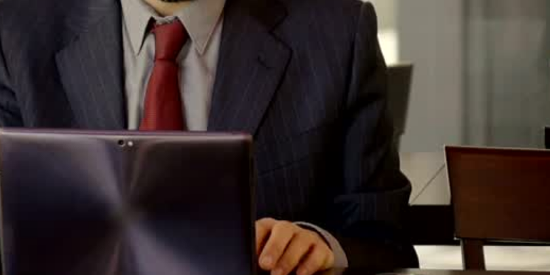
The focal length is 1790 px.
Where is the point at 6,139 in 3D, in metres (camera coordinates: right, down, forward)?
(-0.27, 0.00, 1.80)

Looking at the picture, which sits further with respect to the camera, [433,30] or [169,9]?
[433,30]

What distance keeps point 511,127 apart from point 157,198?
2.93 m

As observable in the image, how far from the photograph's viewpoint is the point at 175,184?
1772 mm

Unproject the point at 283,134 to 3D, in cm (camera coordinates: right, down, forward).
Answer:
(1, 0, 246)

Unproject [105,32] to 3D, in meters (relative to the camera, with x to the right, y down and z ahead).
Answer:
(-0.24, -0.15, 2.52)

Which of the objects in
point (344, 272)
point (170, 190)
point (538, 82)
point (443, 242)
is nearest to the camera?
point (170, 190)

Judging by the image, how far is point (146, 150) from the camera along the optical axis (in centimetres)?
175

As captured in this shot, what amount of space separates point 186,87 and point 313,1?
9.2 inches

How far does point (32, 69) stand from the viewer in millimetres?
2537

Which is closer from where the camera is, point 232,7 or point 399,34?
point 232,7

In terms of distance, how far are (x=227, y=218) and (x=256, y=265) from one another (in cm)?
13

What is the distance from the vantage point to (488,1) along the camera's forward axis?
181 inches

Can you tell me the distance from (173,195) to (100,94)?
2.42 feet

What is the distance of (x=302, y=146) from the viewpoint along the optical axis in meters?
2.45

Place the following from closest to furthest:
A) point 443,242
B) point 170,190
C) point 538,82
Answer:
1. point 170,190
2. point 443,242
3. point 538,82

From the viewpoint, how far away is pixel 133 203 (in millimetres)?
1795

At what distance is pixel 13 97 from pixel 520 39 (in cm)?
230

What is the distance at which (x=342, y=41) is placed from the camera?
253 centimetres

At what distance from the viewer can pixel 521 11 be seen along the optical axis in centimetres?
460

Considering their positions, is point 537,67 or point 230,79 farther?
point 537,67

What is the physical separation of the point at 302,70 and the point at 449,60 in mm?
2154

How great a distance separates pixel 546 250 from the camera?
15.4ft
